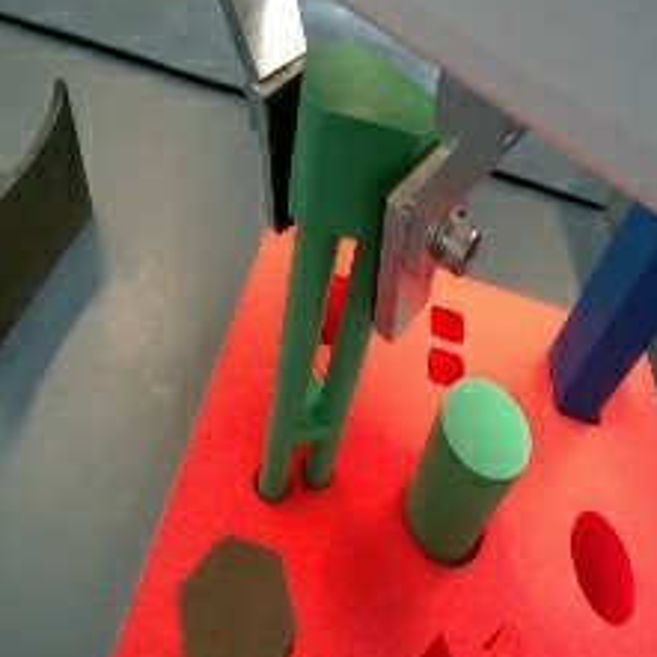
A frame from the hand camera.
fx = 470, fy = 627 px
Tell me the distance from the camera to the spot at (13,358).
It's 0.267 m away.

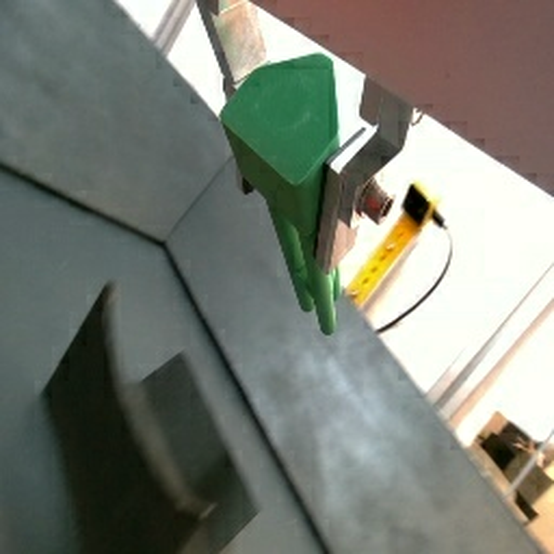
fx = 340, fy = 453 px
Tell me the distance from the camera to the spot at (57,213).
It's 0.359 m away.

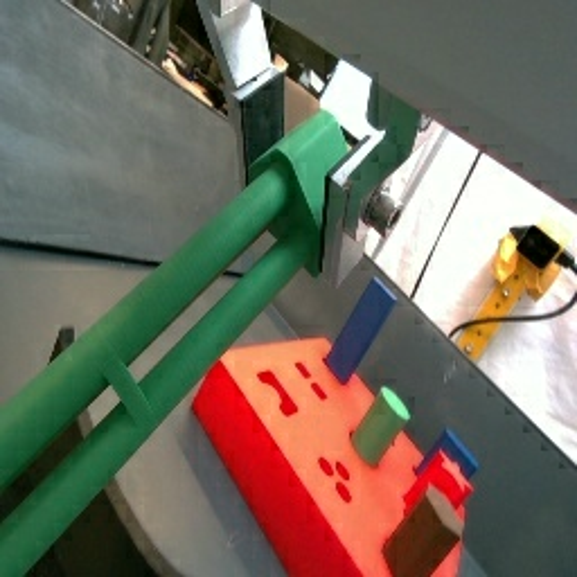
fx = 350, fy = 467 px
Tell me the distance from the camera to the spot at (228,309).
It's 0.113 m away.

